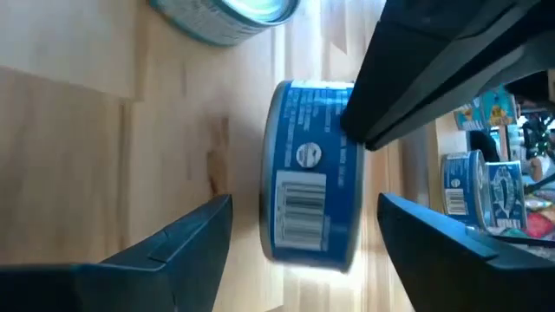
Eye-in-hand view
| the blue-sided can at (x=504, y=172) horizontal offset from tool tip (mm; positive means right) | +258 |
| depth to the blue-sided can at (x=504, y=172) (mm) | 339 |
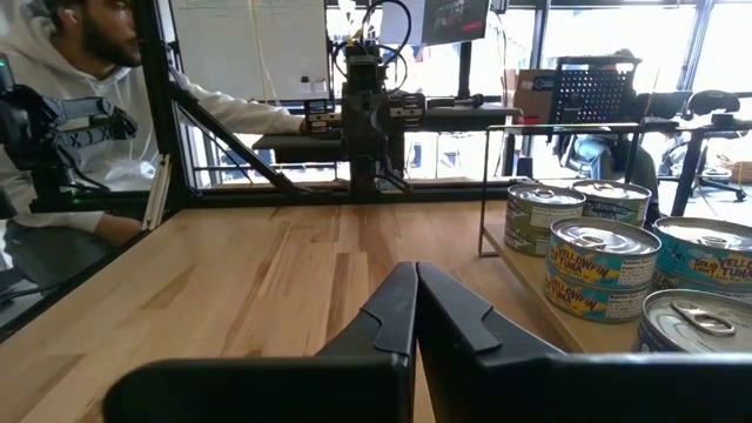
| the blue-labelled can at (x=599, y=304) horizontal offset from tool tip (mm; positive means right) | +166 |
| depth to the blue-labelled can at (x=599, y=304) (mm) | 310 |
